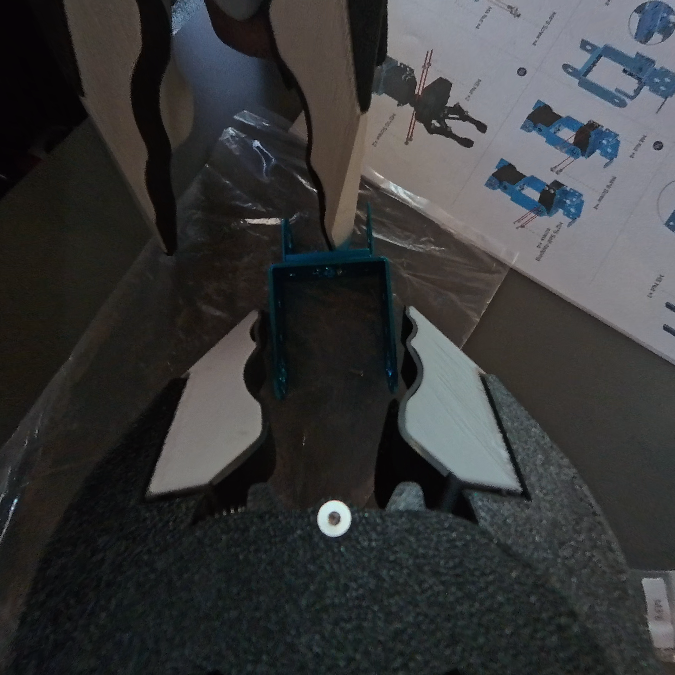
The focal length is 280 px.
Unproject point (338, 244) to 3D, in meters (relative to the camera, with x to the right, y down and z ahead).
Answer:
(0.001, -0.046, 0.138)

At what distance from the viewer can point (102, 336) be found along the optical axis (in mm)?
156

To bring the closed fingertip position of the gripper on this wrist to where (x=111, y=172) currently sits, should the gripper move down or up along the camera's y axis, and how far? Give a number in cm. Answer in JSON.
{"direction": "up", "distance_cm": 8.0}

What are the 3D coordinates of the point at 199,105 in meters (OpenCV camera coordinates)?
(-0.080, -0.135, 0.165)

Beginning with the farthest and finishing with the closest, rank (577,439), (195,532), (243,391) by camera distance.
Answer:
(577,439)
(243,391)
(195,532)

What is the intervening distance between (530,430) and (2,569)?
0.834 ft

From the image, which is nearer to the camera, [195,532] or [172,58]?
[195,532]

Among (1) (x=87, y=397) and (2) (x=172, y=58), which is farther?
(1) (x=87, y=397)

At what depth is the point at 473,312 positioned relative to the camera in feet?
0.507

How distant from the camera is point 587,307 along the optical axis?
153mm

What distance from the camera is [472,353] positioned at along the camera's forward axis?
15.3 centimetres

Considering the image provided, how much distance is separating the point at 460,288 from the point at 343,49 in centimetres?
11.3

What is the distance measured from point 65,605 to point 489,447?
8.4cm

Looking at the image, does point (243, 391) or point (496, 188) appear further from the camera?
point (496, 188)

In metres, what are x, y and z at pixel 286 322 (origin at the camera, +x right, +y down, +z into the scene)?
(-0.028, -0.008, 0.155)

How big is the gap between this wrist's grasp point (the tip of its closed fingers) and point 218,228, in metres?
0.081

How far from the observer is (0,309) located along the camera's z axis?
0.517ft

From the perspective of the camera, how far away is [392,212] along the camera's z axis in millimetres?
159

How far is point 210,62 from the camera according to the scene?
0.547 ft

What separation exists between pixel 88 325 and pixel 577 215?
277 mm

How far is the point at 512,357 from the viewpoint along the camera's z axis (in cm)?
15.2

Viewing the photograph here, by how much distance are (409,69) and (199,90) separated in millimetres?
123

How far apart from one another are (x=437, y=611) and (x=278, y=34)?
15.0 cm

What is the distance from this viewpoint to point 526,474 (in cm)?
6.2

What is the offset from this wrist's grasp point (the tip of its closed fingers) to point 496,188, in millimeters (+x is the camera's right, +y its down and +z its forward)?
(90, -68, 6)

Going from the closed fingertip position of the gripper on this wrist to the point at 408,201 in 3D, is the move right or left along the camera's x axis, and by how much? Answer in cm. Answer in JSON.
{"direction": "right", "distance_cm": 4.1}

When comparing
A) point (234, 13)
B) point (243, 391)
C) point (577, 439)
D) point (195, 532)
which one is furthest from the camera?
point (577, 439)
